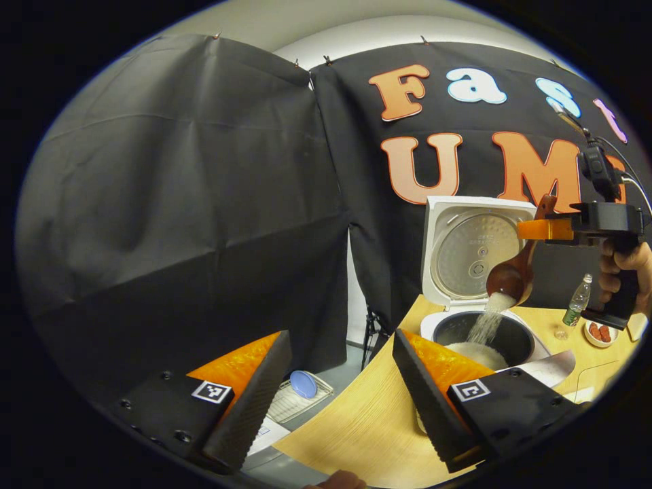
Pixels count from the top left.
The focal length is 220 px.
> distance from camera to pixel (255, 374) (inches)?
3.4 inches
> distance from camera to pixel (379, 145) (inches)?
33.3 inches
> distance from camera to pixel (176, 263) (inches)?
16.1 inches
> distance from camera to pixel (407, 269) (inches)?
37.4 inches
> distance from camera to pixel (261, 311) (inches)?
25.8 inches
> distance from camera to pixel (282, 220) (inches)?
26.8 inches
